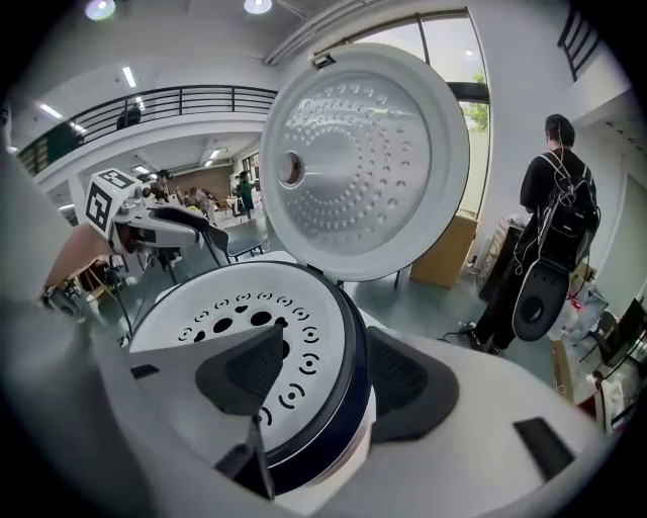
Operator: In this picture, how far from the camera is the surface at [228, 209]?
A) 215.1 cm
B) 440.2 cm
Robot: B
Operator: Which of the surface at [378, 261] or the surface at [354, 248] is the shorter distance from the camera?
A) the surface at [354, 248]
B) the surface at [378, 261]
Robot: B
Operator: The surface at [382, 283] and the surface at [451, 174]: which of them is farther from the lens?
A) the surface at [382, 283]
B) the surface at [451, 174]
Robot: A
Operator: Which lies at a shorter distance from the camera: the surface at [352, 289] or the surface at [437, 168]?
A) the surface at [352, 289]
B) the surface at [437, 168]
Robot: B
Operator: Estimate the distance that separates the surface at [378, 261] and the surface at [354, 248].
A) 1.7 cm
B) 3.2 cm
Robot: B
Operator: Taking depth into account, what's the distance between the surface at [228, 209] and the surface at [382, 283]?
A) 494.8 cm
B) 872.7 cm
C) 1539.1 cm
D) 2714.3 cm
Robot: A
Operator: How far is the surface at [352, 289] located from the surface at [451, 174]?
A) 156.9 cm
B) 74.6 cm
C) 108.2 cm
Robot: A
